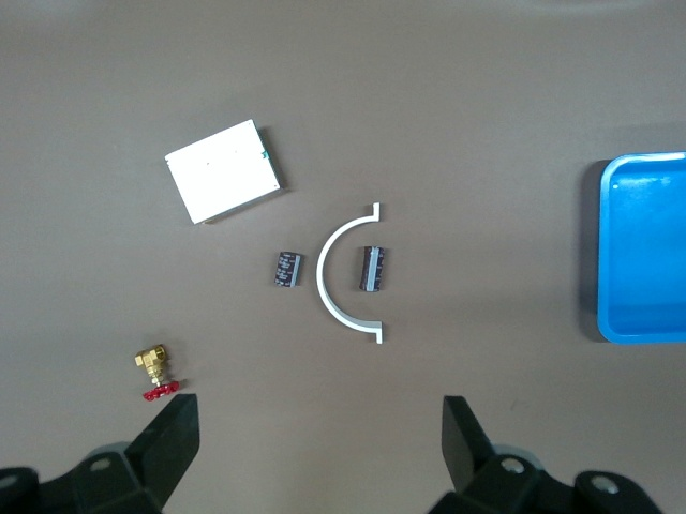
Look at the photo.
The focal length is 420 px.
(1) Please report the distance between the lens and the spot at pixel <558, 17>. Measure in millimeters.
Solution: Estimated at 565 millimeters.
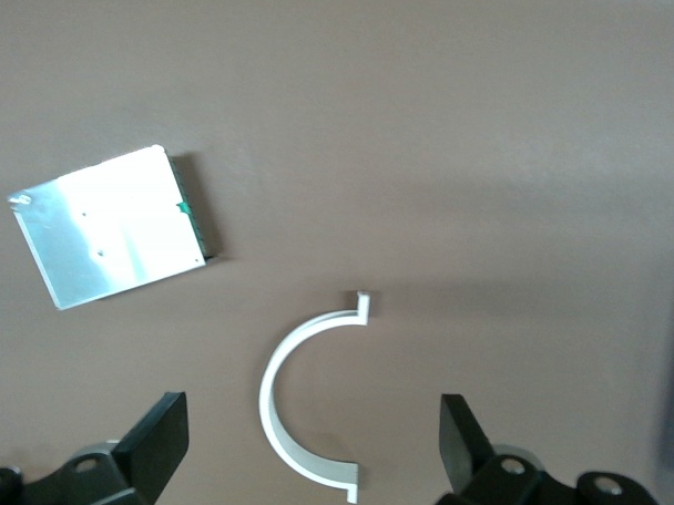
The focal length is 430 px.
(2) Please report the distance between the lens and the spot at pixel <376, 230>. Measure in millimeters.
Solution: Estimated at 378 millimeters.
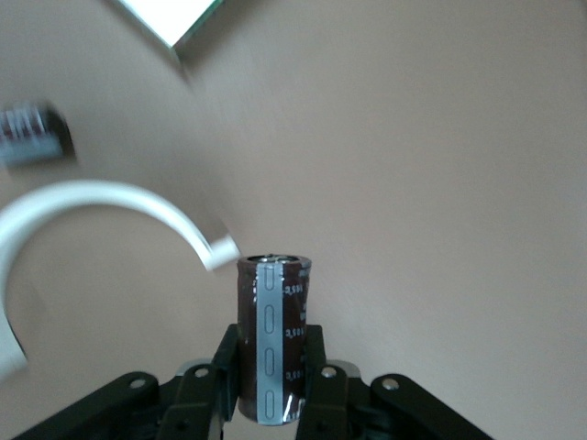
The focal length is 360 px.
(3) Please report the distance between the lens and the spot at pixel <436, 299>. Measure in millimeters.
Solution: Estimated at 292 millimeters.
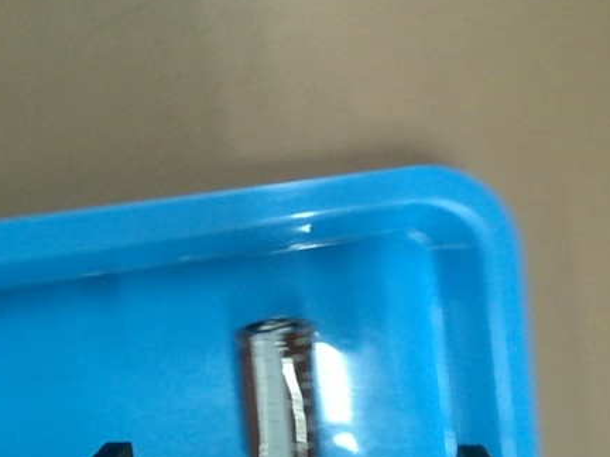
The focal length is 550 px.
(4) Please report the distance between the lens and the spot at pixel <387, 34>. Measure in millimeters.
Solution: Estimated at 223 millimeters.
